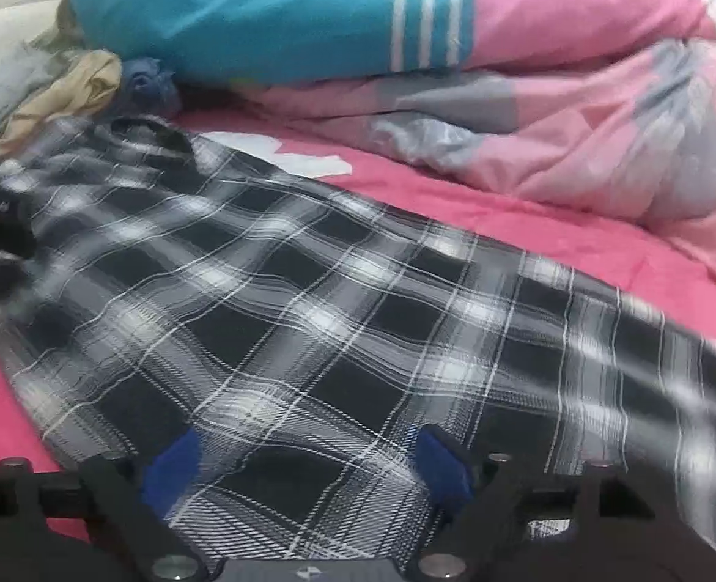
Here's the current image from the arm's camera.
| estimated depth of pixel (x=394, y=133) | 42 cm |
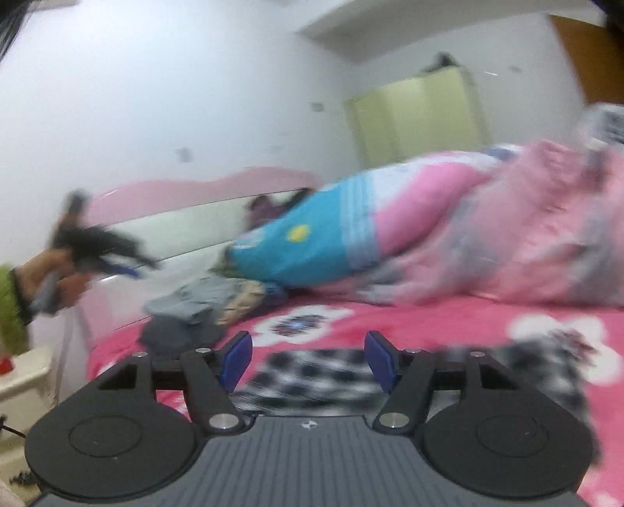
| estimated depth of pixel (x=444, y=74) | 166 cm |
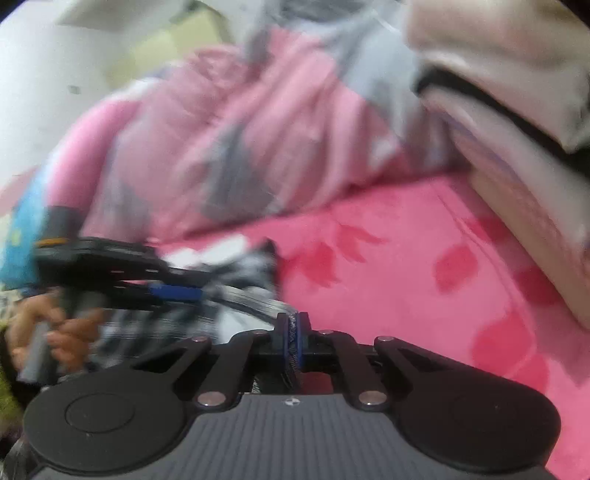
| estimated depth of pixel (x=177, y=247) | 47 cm |
